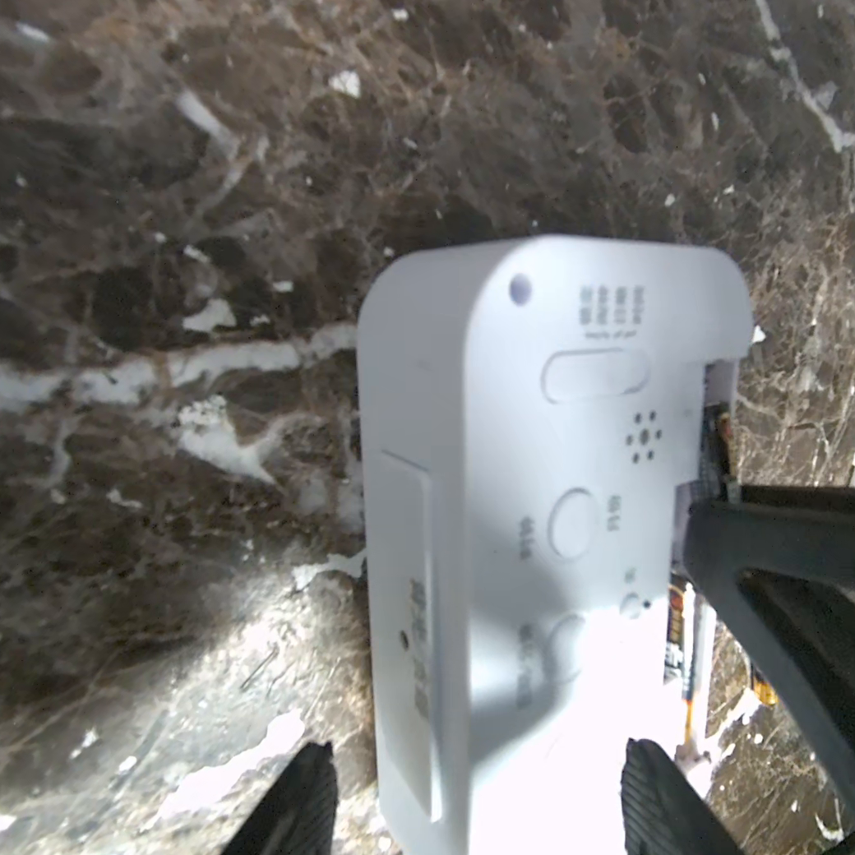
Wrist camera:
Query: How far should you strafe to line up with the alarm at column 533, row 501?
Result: Right: 1.0 centimeters.
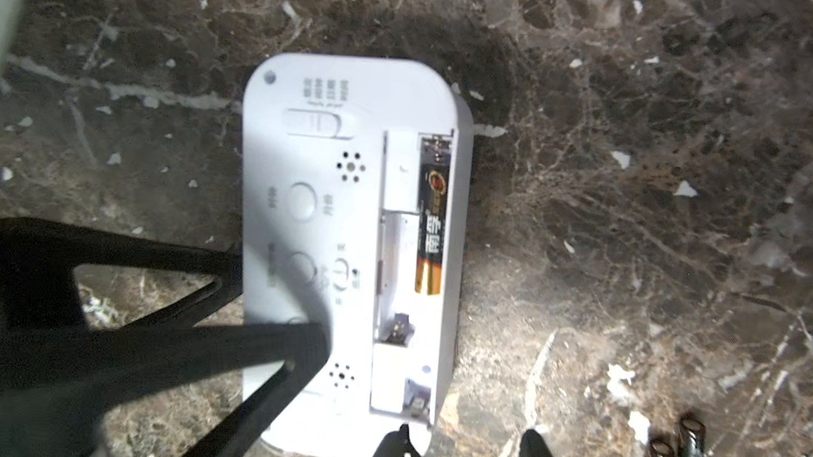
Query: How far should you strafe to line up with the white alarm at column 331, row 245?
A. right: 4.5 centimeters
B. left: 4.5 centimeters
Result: B
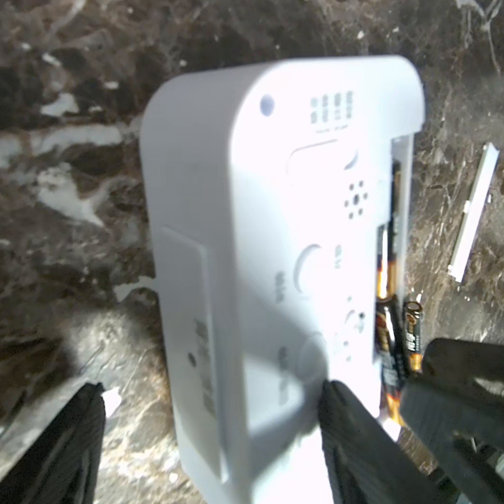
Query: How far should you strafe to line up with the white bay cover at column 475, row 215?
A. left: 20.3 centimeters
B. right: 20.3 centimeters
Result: B
